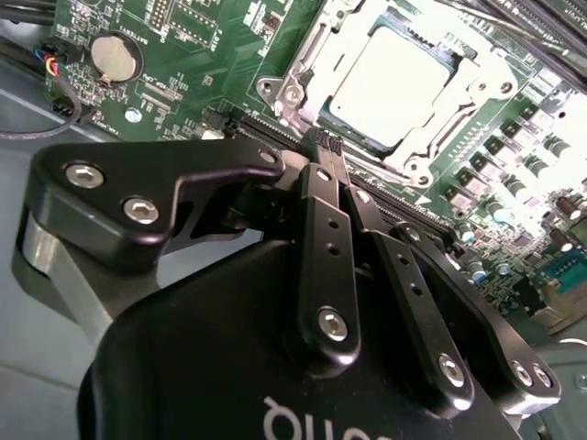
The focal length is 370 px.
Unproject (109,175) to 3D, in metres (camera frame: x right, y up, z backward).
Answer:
(-0.038, 0.009, -0.076)

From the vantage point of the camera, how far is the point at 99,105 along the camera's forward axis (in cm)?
18.4

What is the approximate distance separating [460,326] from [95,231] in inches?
3.84

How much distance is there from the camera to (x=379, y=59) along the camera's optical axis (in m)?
0.156

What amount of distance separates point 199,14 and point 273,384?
15.6cm

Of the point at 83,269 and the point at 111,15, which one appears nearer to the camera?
the point at 83,269

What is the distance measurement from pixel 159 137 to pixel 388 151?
0.120m

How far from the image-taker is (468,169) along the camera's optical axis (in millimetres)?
190

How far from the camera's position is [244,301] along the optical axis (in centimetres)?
7.3

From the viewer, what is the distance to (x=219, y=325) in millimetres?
66

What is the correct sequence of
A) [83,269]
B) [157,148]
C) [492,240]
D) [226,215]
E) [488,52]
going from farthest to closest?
1. [492,240]
2. [488,52]
3. [226,215]
4. [157,148]
5. [83,269]

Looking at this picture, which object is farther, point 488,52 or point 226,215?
point 488,52

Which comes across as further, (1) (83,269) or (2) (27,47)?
(2) (27,47)

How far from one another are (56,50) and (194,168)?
118 millimetres

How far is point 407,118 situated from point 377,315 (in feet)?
0.371

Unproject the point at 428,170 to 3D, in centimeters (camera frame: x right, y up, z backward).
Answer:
(7.2, 2.6, -19.2)

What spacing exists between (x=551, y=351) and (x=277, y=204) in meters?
0.180

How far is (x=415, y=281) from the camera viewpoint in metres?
0.095

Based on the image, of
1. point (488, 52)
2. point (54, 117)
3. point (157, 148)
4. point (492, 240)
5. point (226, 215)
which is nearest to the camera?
point (157, 148)

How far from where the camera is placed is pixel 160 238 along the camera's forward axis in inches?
2.83

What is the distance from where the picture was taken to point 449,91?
0.533 feet

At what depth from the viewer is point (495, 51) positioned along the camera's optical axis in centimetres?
15.6

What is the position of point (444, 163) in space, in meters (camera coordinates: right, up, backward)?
(0.080, 0.029, -0.190)
